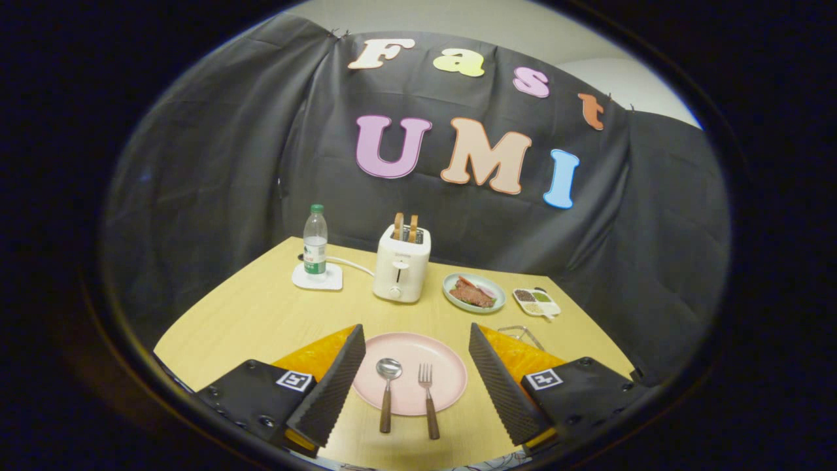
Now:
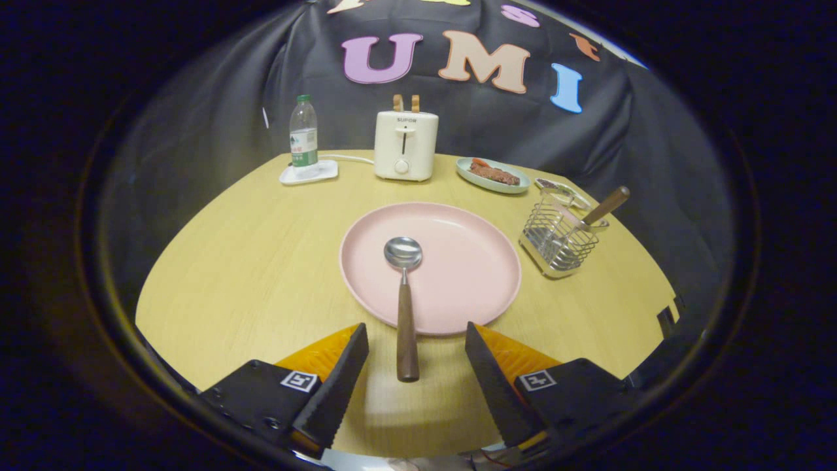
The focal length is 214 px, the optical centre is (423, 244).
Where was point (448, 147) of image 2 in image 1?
[441, 254]
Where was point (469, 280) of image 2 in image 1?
[433, 393]
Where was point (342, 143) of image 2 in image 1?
[348, 238]
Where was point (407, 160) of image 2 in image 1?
[400, 288]
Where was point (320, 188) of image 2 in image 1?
[327, 297]
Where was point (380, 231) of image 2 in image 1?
[374, 354]
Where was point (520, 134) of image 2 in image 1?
[509, 238]
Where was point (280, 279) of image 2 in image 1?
hidden
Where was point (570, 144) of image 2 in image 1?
[556, 242]
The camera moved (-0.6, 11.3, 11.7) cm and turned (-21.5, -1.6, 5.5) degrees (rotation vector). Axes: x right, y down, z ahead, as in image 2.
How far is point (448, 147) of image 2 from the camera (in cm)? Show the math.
In image 1: (441, 254)
Lens distortion: too large to triangulate
Estimated depth ≈ 73.4 cm
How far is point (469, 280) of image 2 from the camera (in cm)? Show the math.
In image 1: (433, 393)
Lens distortion: too large to triangulate
Estimated depth ≈ 22.9 cm
